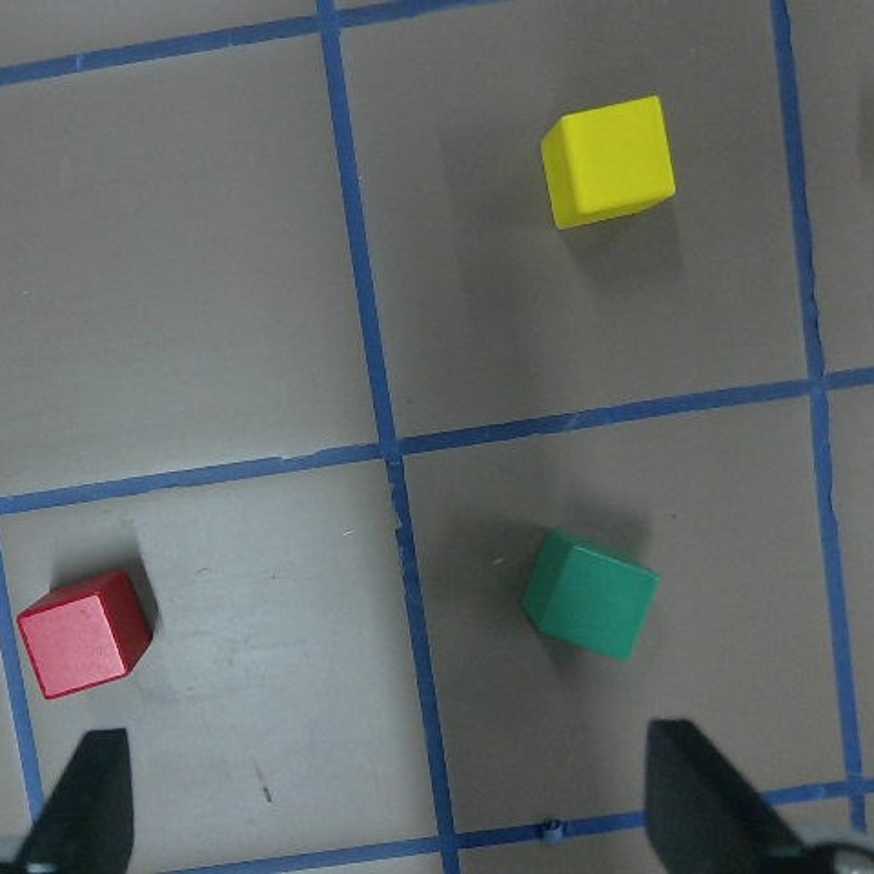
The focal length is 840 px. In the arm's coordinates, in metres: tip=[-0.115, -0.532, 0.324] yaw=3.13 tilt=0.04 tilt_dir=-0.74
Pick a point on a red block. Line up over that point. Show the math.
Red block: at (86, 636)
Where the gripper would land: (356, 495)
Error right in the image ≈ -0.145 m
Error up in the image ≈ -0.067 m
Image right, in the arm's axes = (cos(yaw), sin(yaw)) = (cos(3.13), sin(3.13)) = (-1.000, 0.012)
Image up, in the arm's axes = (-sin(yaw), cos(yaw)) = (-0.012, -1.000)
Move = error right × image right + error up × image up = -0.145 × (-1.000, 0.012) + (-0.067) × (-0.012, -1.000) = (0.146, 0.065) m
New position = tip + move = (-0.115, -0.532) + (0.146, 0.065) = (0.031, -0.467) m
Length of the move = √(0.146² + 0.065²) = 0.160 m
Lined up to begin with (within 0.02 m)? 0.160 ≥ 0.02, so no
